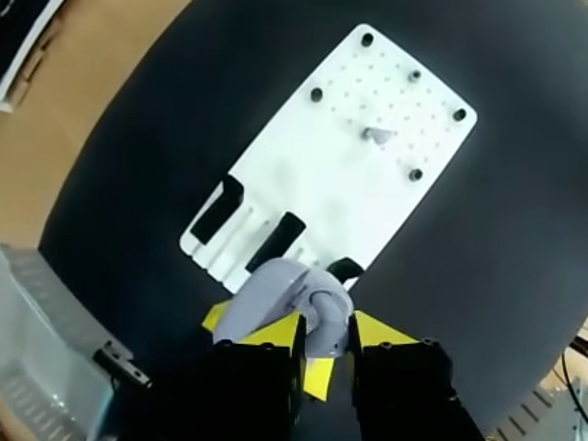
depth at the surface at (230, 153) (cm): 29.3
the surface at (230, 153)–the surface at (424, 353) distance (cm): 25.8
camera-to-surface at (424, 353) distance (cm): 8.1
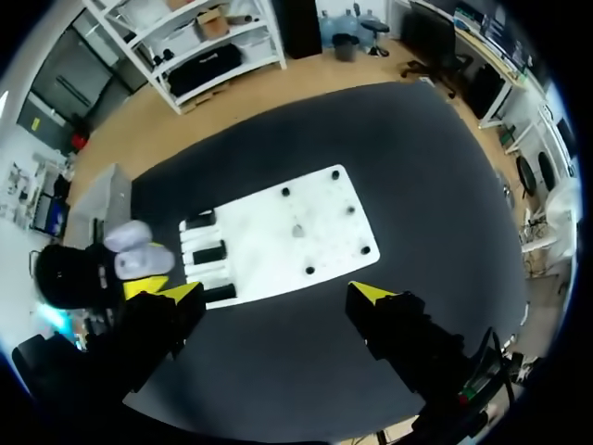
depth at the surface at (350, 108) (cm): 33.5
the surface at (183, 116)–the surface at (195, 194) distance (cm): 178.9
camera-to-surface at (399, 193) distance (cm): 27.0
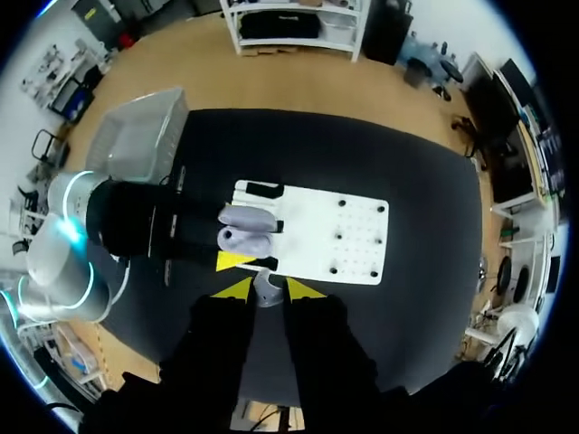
depth at the surface at (409, 174) (cm): 34.3
the surface at (242, 138)–the surface at (430, 284) distance (cm): 52.2
camera-to-surface at (149, 114) distance (cm): 41.4
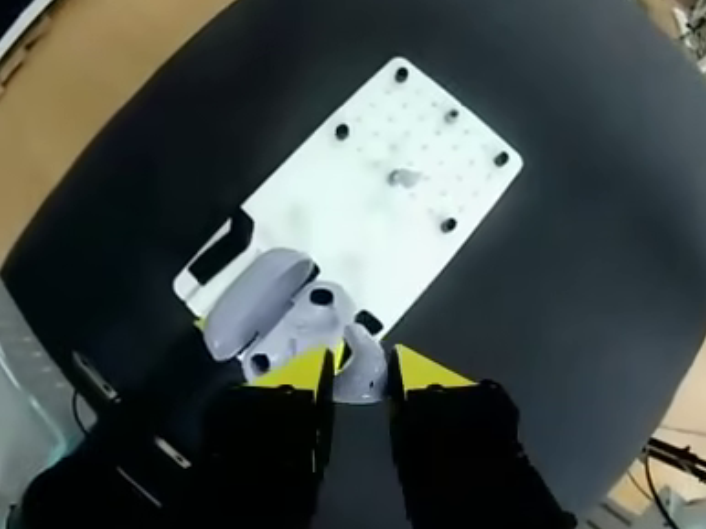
depth at the surface at (619, 354) (cm): 32.2
the surface at (284, 176)–the surface at (57, 72) distance (cm): 157.6
camera-to-surface at (57, 72) distance (cm): 111.0
